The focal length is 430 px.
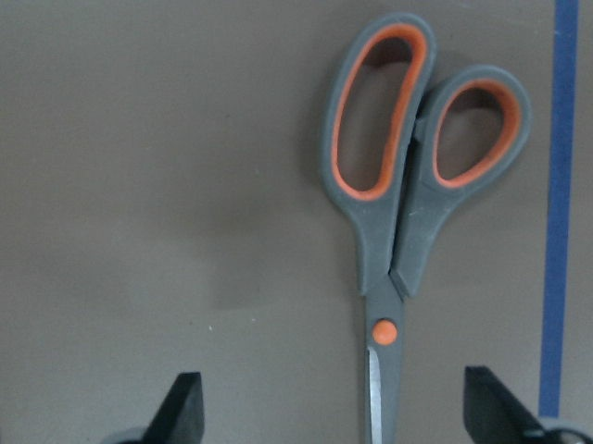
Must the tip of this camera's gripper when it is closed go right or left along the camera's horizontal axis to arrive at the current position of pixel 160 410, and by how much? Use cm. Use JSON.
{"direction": "left", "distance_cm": 5.1}

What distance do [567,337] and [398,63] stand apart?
0.140m

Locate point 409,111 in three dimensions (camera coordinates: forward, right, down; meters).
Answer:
(0.159, 0.041, -0.041)

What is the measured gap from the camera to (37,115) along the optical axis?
0.157 m

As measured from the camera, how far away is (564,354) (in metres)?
0.190

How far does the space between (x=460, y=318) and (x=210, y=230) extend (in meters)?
0.111

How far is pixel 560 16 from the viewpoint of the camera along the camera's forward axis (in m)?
0.168

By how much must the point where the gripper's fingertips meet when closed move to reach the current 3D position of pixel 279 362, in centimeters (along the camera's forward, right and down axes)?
(1.8, -2.0, 0.0)

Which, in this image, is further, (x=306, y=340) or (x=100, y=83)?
(x=306, y=340)

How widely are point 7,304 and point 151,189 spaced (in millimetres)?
72

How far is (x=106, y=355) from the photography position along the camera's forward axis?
172mm

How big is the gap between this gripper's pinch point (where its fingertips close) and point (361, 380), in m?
0.029

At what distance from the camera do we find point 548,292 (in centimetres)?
18.5

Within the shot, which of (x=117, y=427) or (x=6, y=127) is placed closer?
(x=6, y=127)

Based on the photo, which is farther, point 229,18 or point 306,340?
point 306,340

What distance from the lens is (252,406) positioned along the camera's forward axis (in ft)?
0.592

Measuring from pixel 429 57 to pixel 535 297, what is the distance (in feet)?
0.363

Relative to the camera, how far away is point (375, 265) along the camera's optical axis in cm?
16.8

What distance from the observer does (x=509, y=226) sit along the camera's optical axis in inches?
7.05

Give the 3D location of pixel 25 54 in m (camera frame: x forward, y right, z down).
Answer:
(0.154, -0.098, -0.061)

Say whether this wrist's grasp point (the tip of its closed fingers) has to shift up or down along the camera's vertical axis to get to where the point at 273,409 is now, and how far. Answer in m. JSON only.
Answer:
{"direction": "down", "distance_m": 0.021}

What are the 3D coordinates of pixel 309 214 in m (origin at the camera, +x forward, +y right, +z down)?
(0.171, 0.005, -0.004)

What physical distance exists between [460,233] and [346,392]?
8.3cm

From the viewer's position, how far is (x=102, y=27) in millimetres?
155
